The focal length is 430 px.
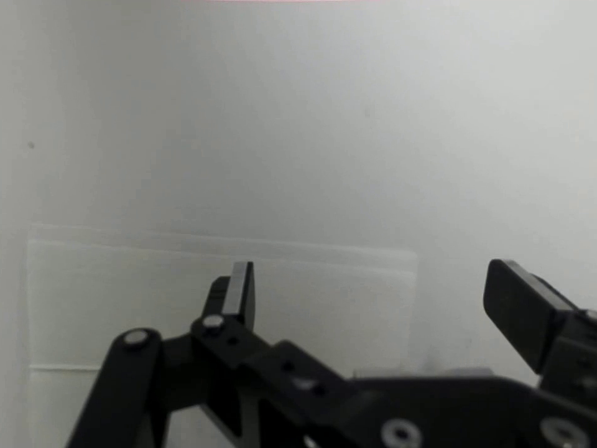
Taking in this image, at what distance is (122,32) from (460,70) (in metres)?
0.156

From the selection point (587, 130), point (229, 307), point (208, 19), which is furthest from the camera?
point (587, 130)

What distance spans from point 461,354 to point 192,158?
17.2 cm

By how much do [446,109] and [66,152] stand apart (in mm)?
181

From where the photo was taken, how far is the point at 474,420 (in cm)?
7.9

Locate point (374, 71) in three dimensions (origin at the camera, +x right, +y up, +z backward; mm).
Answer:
(35, 71, -199)

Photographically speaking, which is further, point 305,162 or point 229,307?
point 305,162

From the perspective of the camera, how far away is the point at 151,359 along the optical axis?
9.9cm

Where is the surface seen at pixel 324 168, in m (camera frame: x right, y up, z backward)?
(0.012, 0.027, -0.206)

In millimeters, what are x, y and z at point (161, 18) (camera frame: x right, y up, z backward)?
(-61, 92, -189)

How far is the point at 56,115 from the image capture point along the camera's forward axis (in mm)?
194

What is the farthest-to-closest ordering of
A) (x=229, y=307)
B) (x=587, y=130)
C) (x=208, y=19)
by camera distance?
1. (x=587, y=130)
2. (x=208, y=19)
3. (x=229, y=307)

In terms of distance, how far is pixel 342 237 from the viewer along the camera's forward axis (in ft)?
0.698

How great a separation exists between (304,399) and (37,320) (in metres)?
0.188

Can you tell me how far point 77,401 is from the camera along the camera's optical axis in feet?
0.726

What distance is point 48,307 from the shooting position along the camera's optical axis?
211 millimetres

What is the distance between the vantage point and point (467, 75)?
20.2 cm

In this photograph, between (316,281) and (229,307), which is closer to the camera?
(229,307)

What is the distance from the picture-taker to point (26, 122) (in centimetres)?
19.4

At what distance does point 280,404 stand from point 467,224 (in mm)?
163

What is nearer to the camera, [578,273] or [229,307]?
[229,307]

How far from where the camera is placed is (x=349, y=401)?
79mm

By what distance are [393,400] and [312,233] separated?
0.448 ft
